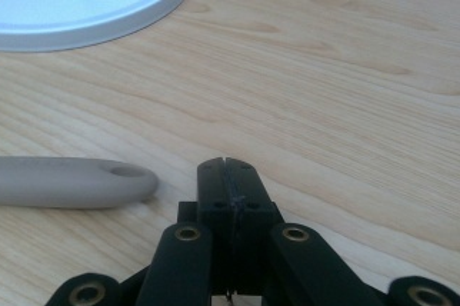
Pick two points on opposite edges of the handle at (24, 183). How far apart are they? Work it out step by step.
Actual size: about 1.9 cm
Endpoints: (24, 158), (24, 205)
Size in the image = 205 - 158 = 47 px
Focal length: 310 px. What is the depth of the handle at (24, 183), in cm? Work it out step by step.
Distance = focal length * actual size / size in the image = 310 * 1.9 / 47 = 12.5 cm
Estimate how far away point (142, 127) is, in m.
0.155
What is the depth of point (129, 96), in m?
0.167
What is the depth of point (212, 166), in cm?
10.7
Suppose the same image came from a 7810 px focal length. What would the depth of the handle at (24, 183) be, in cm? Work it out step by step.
Distance = focal length * actual size / size in the image = 7810 * 1.9 / 47 = 315.7 cm
